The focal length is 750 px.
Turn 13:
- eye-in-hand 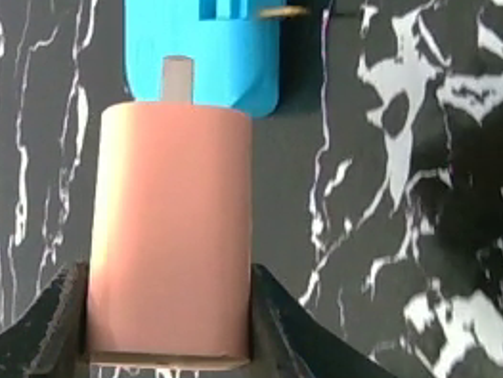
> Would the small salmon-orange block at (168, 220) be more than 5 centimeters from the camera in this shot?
Yes
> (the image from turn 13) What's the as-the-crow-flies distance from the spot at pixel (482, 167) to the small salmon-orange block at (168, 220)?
About 6.3 centimeters
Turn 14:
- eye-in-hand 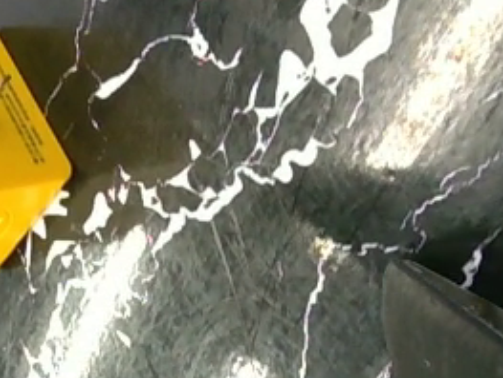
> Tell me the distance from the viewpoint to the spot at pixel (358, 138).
About 15.7 centimeters
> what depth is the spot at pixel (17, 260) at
About 23.7 centimeters
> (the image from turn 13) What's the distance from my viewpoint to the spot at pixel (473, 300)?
About 14.9 centimeters
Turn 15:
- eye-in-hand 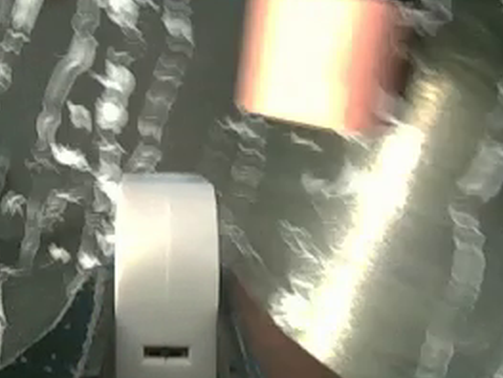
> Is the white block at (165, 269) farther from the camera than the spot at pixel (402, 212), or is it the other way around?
The spot at pixel (402, 212)
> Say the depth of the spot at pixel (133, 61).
About 31.4 centimeters
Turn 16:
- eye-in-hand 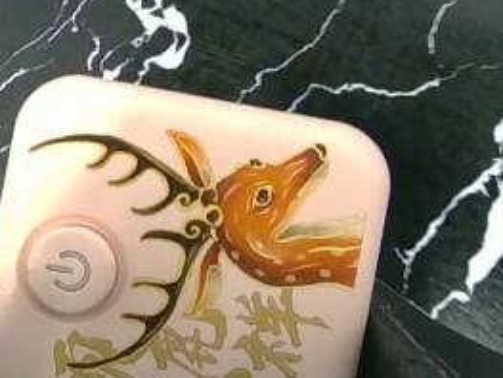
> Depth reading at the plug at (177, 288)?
About 10.6 centimeters
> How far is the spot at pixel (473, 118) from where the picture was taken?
About 19.8 centimeters
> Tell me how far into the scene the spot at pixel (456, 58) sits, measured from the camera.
About 19.9 centimeters
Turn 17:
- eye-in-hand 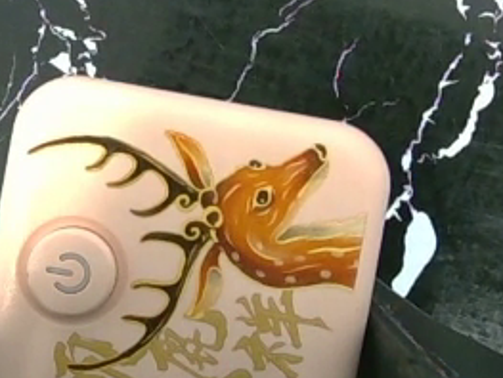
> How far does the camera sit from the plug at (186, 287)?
About 10.7 centimeters
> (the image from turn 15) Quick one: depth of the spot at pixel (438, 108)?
About 24.6 centimeters
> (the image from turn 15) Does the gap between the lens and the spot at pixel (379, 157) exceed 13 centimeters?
Yes
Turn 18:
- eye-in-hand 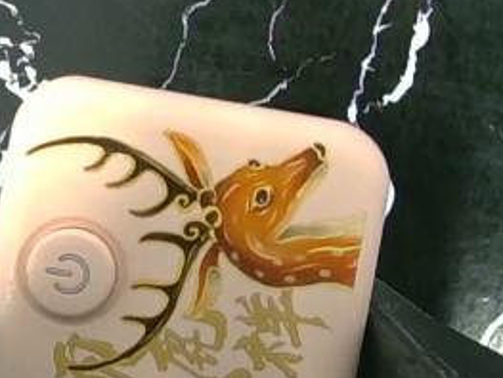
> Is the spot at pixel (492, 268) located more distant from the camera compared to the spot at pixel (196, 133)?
Yes
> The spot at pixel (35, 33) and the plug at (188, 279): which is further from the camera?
The spot at pixel (35, 33)
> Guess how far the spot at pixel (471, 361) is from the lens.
About 9.6 centimeters
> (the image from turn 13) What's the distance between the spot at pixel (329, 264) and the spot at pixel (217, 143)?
About 7.0 centimeters
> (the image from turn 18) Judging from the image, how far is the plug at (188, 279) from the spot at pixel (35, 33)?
About 14.6 centimeters
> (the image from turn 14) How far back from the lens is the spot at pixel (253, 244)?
About 17.8 centimeters
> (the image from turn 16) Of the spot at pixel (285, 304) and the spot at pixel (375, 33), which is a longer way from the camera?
The spot at pixel (375, 33)
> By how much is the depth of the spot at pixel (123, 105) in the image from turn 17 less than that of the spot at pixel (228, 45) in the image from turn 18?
11.0 centimeters
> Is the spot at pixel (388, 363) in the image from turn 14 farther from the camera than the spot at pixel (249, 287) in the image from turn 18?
Yes
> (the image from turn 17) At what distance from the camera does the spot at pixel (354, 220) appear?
About 11.0 centimeters
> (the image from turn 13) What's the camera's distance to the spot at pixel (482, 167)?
About 14.4 centimeters
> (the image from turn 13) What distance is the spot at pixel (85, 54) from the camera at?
About 27.8 centimeters
